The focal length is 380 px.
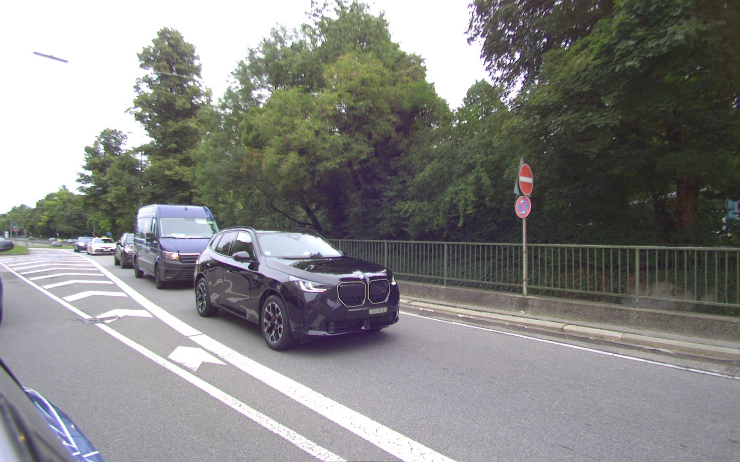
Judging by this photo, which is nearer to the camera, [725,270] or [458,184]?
[725,270]

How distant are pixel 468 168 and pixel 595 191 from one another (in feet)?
15.0

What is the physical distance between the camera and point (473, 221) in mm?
14725

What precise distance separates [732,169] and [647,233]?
9.54 feet

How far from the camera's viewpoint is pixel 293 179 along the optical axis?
48.5ft

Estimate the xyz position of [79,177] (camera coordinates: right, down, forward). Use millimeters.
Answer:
(-38095, -6817, 51452)

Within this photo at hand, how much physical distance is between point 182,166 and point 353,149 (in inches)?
1066

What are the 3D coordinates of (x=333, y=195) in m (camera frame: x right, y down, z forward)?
(-1.82, -1.92, 22.41)

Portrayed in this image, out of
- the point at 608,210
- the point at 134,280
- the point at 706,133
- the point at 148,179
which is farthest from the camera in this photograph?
the point at 148,179

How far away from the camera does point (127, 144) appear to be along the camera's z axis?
54508 mm

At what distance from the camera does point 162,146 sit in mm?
35698

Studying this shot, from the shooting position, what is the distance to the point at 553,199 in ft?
42.6

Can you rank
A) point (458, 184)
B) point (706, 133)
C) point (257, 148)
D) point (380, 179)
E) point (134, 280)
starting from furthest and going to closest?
point (257, 148) > point (380, 179) > point (458, 184) > point (134, 280) > point (706, 133)

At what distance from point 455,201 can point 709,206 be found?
7.78 m

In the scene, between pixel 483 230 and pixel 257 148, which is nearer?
pixel 483 230

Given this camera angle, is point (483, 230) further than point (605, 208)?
Yes

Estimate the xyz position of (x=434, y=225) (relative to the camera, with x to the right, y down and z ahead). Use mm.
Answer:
(3131, -212, 17202)

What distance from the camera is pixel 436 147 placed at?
56.1 feet

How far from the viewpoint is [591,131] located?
797 cm

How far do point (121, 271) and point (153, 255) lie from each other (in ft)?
24.6

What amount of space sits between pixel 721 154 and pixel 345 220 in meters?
17.1

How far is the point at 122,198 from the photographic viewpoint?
111 feet

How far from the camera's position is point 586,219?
488 inches
